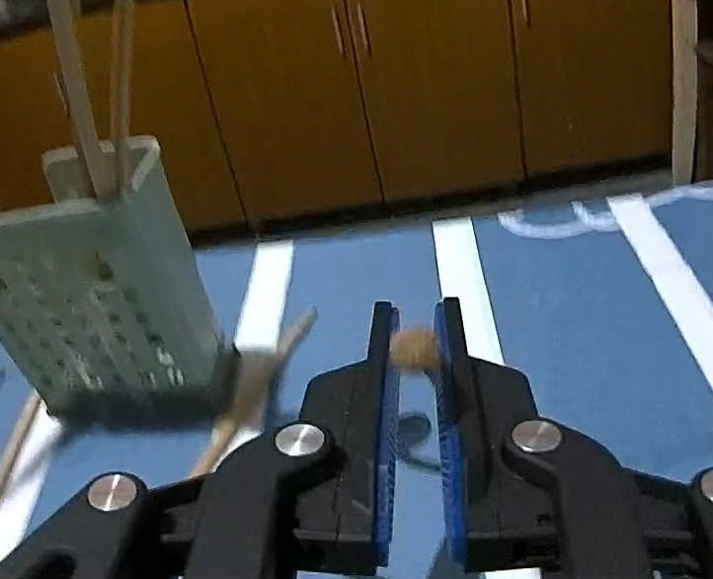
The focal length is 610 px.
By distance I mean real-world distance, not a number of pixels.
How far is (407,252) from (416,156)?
1164 mm

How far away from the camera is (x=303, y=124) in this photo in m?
1.493

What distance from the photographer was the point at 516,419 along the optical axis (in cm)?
8.5

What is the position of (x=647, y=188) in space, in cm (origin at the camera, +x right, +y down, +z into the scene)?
(78.2, -25.2, 149.5)

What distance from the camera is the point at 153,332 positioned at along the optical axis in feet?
0.997

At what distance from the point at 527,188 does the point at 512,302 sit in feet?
4.353

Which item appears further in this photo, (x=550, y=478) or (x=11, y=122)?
(x=11, y=122)

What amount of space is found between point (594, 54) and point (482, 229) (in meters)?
1.156

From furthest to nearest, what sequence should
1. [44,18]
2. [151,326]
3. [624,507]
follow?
[44,18]
[151,326]
[624,507]

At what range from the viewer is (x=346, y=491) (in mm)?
77

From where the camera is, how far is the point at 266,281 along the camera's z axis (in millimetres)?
436

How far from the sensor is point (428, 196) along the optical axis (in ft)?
5.314

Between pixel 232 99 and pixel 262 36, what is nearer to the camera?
pixel 262 36

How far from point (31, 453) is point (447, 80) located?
130.4 cm

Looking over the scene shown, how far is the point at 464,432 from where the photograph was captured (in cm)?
8.3

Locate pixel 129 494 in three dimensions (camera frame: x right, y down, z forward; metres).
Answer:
(-0.028, 0.027, 0.070)

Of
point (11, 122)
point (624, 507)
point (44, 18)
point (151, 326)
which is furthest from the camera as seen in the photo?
point (11, 122)

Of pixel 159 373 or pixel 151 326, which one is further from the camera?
pixel 159 373

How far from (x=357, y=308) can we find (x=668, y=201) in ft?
0.800

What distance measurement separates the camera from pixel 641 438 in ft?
0.884

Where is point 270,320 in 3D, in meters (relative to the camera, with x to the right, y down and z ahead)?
(-0.057, 0.021, 0.402)

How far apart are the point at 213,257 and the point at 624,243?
306 millimetres

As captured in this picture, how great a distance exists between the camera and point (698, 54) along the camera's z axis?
1105mm
